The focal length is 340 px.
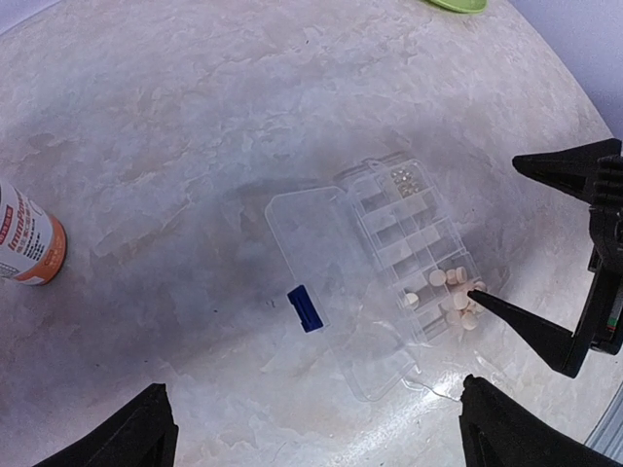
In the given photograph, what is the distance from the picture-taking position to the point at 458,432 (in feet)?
0.700

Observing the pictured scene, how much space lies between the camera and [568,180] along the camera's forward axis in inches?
7.23

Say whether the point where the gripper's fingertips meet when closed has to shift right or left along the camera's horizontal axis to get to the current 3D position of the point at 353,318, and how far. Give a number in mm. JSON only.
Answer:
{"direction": "right", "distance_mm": 26}

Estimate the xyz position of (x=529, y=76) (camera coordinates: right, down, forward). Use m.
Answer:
(0.278, -0.203, 0.350)

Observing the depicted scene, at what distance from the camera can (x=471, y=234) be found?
0.856 ft

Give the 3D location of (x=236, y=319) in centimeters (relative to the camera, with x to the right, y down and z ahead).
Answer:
(-4.8, 5.4, 21.0)

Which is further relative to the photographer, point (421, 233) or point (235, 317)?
point (421, 233)

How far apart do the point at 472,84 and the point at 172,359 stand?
14.63 inches

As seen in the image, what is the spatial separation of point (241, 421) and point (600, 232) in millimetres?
214

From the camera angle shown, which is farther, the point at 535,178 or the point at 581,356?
the point at 535,178

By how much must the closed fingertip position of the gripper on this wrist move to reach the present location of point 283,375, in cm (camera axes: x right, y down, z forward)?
(-2.0, 3.9, 11.1)

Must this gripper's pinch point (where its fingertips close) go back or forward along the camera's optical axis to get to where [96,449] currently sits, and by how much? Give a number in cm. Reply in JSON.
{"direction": "back", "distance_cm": 3.9}

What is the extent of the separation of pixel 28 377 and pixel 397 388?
0.261m

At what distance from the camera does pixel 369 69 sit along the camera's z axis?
29.0 cm

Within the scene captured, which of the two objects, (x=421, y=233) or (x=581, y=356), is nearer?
(x=581, y=356)

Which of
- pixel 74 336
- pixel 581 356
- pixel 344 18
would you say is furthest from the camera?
pixel 344 18

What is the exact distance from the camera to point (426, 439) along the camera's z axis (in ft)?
0.685

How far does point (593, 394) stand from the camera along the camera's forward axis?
9.63 inches

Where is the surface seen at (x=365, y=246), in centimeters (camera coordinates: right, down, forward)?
(3.7, 0.9, 24.0)

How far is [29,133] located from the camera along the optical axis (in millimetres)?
212

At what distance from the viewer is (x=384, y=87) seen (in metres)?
0.287

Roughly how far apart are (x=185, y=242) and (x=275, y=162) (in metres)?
0.086

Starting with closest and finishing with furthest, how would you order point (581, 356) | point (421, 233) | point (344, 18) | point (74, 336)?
point (581, 356), point (74, 336), point (421, 233), point (344, 18)

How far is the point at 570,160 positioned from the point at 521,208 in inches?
4.74

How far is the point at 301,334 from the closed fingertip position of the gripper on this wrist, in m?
0.122

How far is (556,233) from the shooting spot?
28.4 cm

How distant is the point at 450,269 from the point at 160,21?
34.3cm
